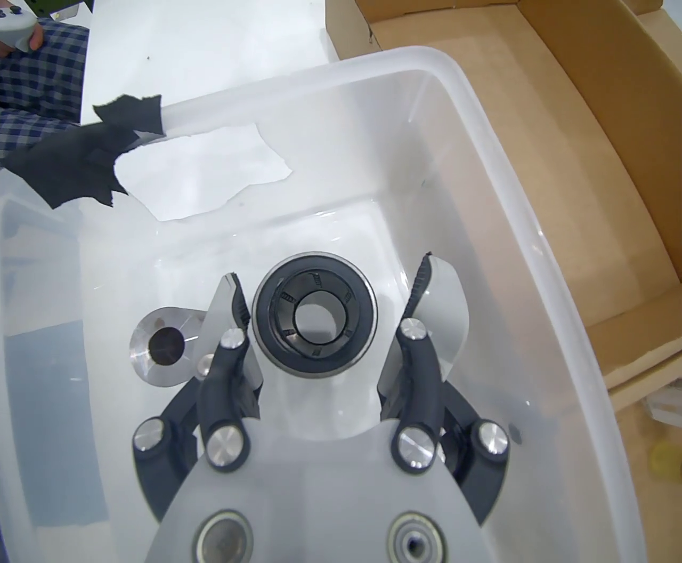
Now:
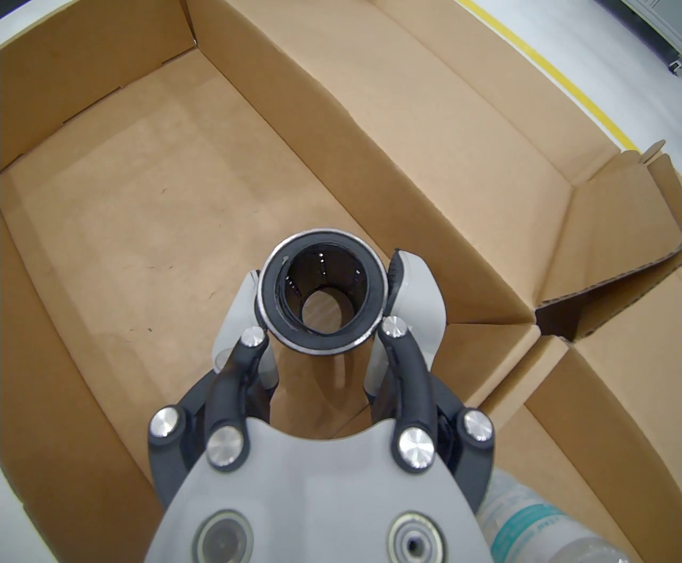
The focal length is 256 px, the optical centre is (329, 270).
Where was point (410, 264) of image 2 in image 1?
moved
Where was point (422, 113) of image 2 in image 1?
out of view
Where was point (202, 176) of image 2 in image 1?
[518, 96]
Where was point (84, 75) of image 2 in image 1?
out of view
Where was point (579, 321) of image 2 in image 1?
out of view
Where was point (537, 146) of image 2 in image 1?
out of view
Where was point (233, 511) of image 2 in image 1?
on the gripper
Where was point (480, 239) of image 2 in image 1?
out of view
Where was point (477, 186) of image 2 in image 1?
out of view
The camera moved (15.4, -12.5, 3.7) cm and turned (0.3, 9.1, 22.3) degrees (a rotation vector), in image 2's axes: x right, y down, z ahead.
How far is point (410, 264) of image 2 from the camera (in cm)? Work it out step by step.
Same point in image 1: it moved, so can't triangulate
Depth ≈ 10.5 cm
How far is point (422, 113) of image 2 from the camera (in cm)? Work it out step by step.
Same point in image 1: out of view, so can't triangulate
Depth ≈ 15.1 cm
